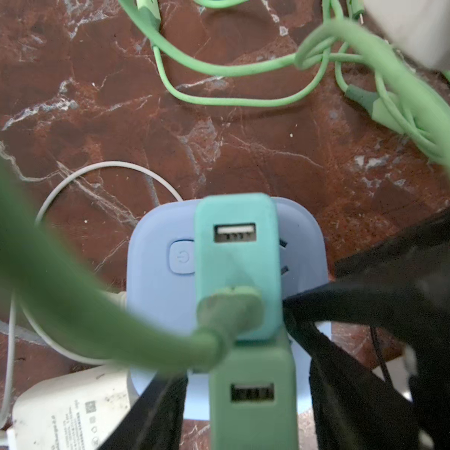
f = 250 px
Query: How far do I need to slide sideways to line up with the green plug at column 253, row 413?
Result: Right 0.2 cm
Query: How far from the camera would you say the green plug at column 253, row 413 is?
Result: Roughly 6.9 cm
